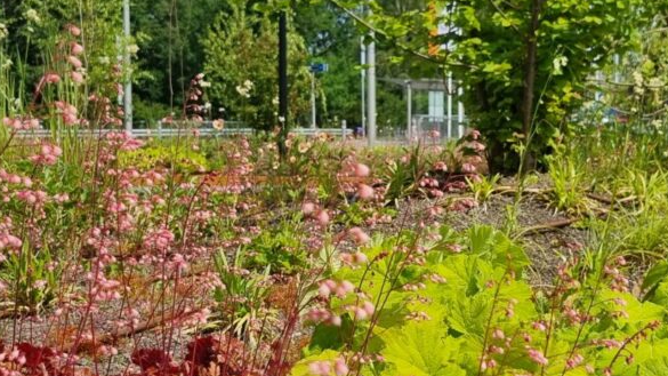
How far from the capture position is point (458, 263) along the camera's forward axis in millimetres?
2698

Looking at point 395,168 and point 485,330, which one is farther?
point 395,168

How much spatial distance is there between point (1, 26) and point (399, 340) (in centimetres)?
477

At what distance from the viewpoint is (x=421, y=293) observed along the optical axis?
2331 millimetres

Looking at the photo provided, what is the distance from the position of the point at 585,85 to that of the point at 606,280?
4.07 meters

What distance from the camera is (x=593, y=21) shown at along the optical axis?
5820 millimetres

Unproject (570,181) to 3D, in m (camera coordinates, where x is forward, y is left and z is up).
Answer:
(5.62, -1.43, 0.04)

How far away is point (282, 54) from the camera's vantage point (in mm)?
12604

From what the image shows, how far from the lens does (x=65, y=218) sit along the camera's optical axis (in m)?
4.20

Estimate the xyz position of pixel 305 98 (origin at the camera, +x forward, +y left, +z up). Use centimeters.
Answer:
(1630, 48, 153)

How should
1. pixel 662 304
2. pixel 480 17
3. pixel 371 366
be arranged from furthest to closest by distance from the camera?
1. pixel 480 17
2. pixel 662 304
3. pixel 371 366

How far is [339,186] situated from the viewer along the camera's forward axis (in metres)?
1.91

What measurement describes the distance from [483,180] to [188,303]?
297 centimetres

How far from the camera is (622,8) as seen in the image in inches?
242

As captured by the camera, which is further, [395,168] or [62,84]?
[395,168]

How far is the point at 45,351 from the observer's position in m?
1.77

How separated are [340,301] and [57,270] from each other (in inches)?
67.7

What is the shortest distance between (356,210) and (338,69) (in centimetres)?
5336

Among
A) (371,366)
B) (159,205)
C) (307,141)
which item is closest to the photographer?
(371,366)

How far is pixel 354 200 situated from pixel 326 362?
2.93 m

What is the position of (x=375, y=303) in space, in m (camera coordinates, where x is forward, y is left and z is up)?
(1.99, -0.09, -0.25)

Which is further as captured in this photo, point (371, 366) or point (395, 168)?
point (395, 168)

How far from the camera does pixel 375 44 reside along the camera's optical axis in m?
6.73
